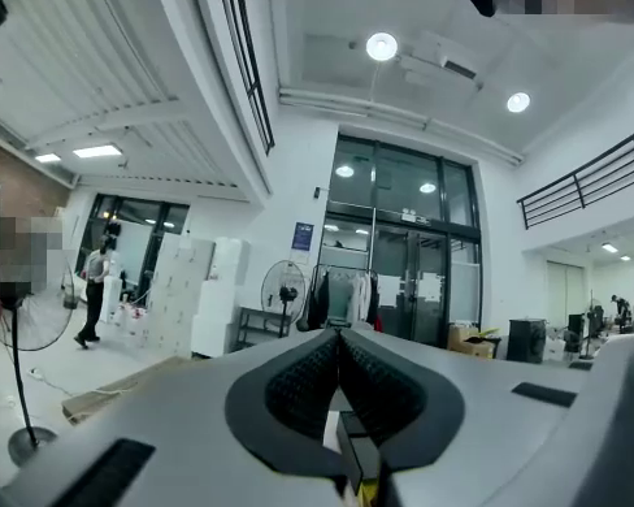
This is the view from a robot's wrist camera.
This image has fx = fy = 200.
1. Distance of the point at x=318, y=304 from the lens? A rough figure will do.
Around 313 cm
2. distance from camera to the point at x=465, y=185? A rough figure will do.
Around 420 cm
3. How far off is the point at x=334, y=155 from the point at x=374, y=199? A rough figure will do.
Around 139 cm
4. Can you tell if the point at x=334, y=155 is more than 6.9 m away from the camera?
No
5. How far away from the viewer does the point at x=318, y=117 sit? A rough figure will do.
Around 393 cm
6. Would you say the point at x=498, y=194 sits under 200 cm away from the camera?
No
